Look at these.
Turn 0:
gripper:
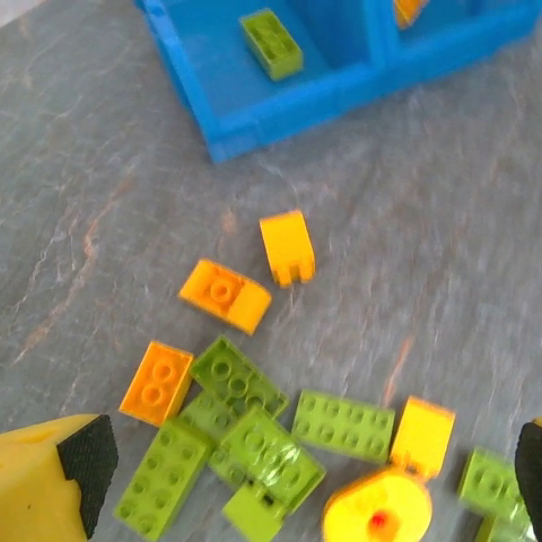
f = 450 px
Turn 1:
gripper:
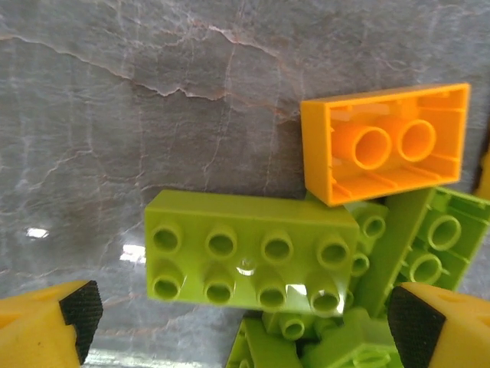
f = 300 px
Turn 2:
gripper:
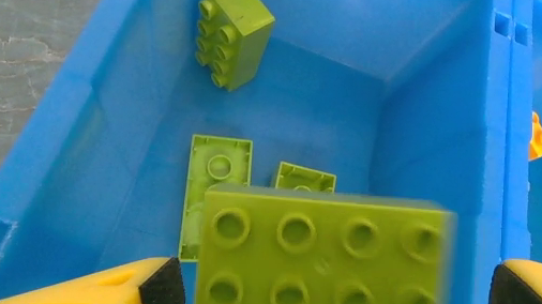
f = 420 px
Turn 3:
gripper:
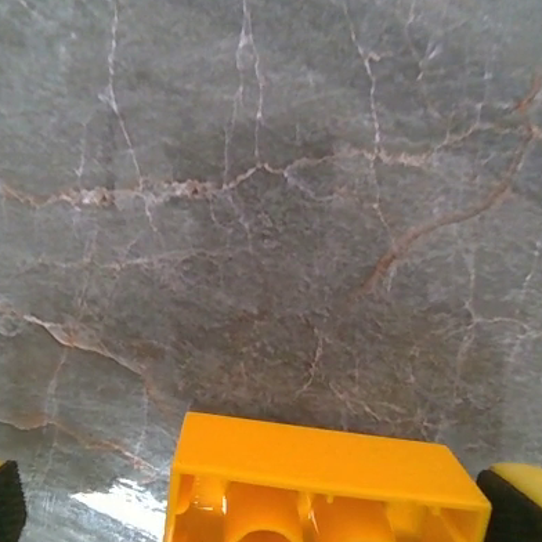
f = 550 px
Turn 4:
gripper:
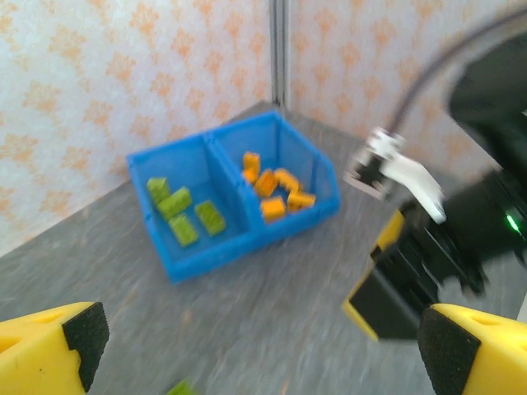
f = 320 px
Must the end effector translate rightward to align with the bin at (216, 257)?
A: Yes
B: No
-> B
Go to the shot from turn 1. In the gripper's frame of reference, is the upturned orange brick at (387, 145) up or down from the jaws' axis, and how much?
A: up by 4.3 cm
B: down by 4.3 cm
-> A
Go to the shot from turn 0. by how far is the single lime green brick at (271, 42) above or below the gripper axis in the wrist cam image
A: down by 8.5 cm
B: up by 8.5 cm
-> B
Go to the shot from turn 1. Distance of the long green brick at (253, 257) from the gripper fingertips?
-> 1.4 cm.
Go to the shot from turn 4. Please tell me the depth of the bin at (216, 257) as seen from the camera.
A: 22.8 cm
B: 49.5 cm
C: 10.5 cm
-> B
